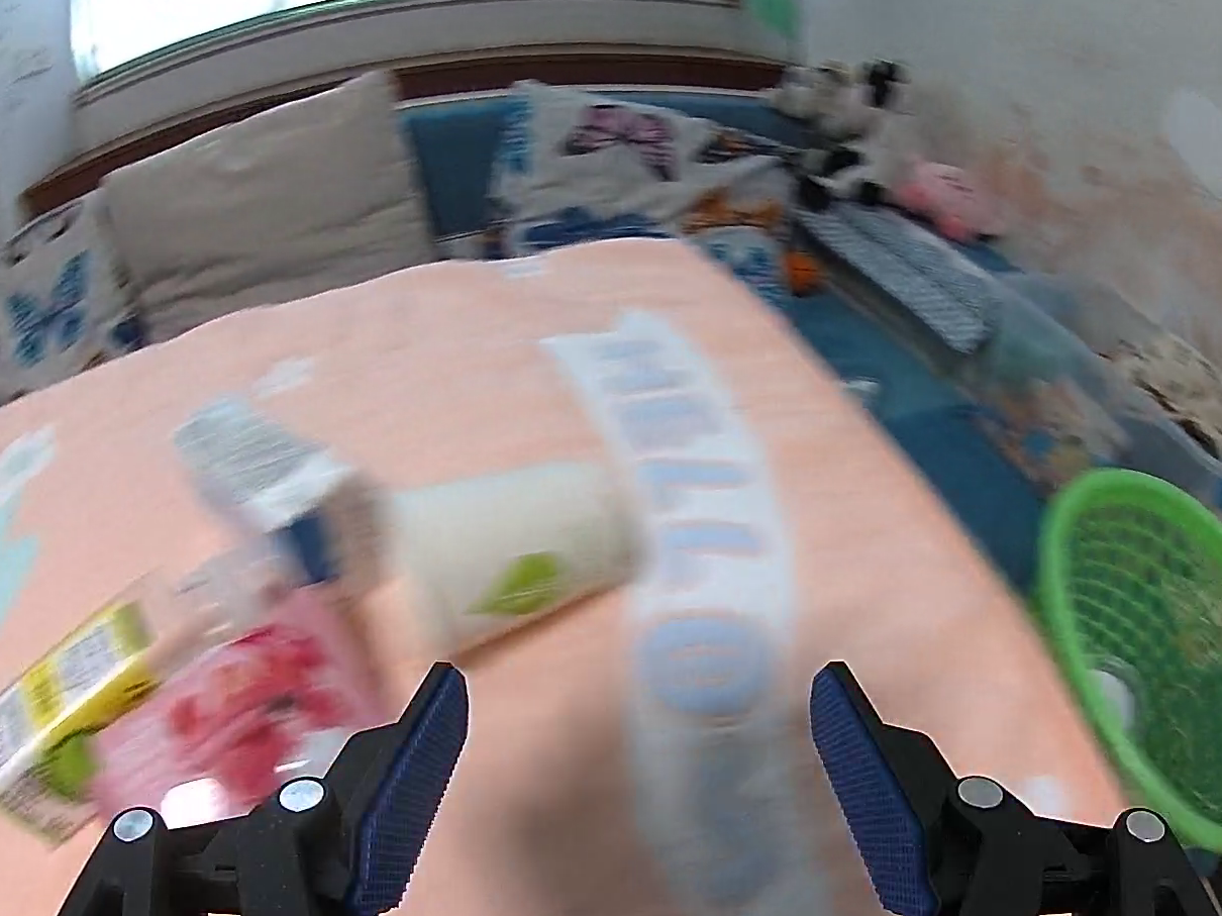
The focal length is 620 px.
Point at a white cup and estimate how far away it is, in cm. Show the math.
Pixel: (493, 552)
Edges: (491, 474), (542, 615)
Span in pixels = √((542 - 491)² + (615 - 474)²) = 150 px
Actual span ≈ 5.5 cm
Distance from the camera = focal length × actual span / span in pixels = 620 × 5.5 / 150 = 22.7 cm
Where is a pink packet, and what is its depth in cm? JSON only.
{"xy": [263, 712], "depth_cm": 18.0}
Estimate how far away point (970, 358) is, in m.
0.889
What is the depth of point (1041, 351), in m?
0.695
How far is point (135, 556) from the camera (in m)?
0.257
